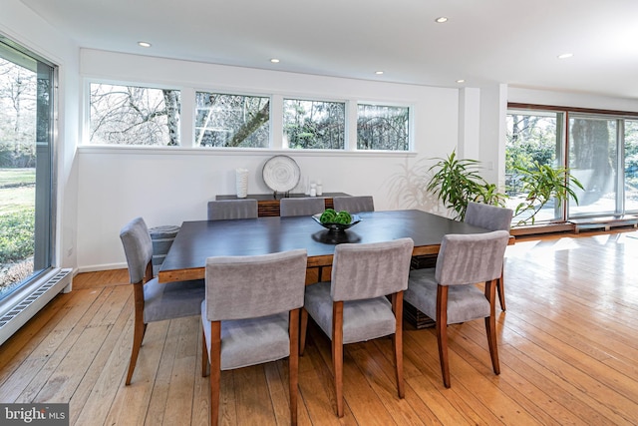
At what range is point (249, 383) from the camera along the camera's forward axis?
1971 millimetres

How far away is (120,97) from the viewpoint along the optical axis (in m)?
3.93

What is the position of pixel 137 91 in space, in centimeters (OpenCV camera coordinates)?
(-217, -145, 399)

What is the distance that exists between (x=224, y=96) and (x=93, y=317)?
2.91 m

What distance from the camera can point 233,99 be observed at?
4363 mm

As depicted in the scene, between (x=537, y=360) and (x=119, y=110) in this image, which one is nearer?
(x=537, y=360)

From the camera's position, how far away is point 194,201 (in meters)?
4.20

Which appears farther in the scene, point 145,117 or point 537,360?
point 145,117

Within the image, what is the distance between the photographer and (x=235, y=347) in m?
1.55

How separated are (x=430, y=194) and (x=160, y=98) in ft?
13.4

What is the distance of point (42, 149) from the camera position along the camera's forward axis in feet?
9.86

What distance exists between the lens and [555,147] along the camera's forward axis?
20.0 ft

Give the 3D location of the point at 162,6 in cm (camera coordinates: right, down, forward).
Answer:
(-124, -163, 266)

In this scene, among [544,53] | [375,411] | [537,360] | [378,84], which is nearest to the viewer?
[375,411]

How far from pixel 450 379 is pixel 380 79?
403 cm

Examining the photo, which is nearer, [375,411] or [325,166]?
[375,411]

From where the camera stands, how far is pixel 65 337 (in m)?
2.44

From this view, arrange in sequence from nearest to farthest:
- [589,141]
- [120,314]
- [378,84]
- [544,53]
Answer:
[120,314]
[544,53]
[378,84]
[589,141]

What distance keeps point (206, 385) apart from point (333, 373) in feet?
2.42

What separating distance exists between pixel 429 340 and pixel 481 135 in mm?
4114

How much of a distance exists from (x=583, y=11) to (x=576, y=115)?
14.1 ft

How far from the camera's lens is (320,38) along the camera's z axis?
3.28 m

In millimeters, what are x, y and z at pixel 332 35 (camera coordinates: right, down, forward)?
(129, -1695, 3205)
